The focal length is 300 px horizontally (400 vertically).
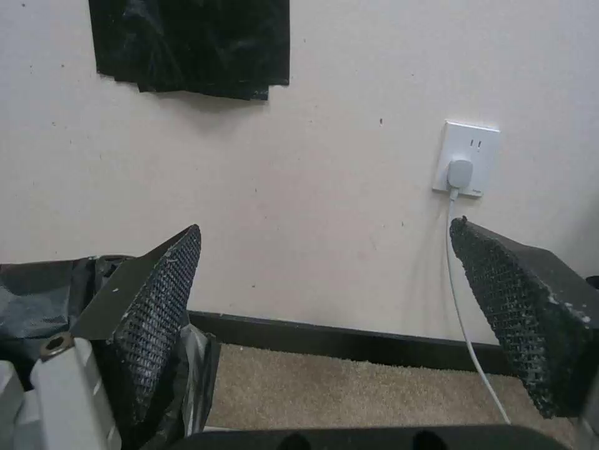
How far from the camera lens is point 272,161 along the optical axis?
0.53 meters

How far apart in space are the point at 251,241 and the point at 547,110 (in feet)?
1.73

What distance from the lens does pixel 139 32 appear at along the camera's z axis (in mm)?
459

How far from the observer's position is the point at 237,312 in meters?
0.64

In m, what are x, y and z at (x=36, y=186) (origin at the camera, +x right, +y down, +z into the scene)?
(-0.497, -0.056, 0.565)

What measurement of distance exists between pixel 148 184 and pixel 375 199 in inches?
16.44

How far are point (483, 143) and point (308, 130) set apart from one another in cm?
29.1

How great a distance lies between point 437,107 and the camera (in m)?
0.49

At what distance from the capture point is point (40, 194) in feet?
1.87

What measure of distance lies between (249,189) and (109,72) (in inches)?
10.54

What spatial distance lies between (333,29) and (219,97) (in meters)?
0.20

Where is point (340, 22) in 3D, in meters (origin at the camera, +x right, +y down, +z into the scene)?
(0.062, -0.231, 0.455)

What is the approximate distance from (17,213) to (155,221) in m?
0.27

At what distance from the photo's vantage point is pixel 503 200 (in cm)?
53.0

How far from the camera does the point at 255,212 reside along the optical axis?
56.8 cm

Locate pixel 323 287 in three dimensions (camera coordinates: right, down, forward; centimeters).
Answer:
(4.8, 9.4, 61.2)

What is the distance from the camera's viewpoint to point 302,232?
576 mm

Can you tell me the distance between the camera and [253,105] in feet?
1.65
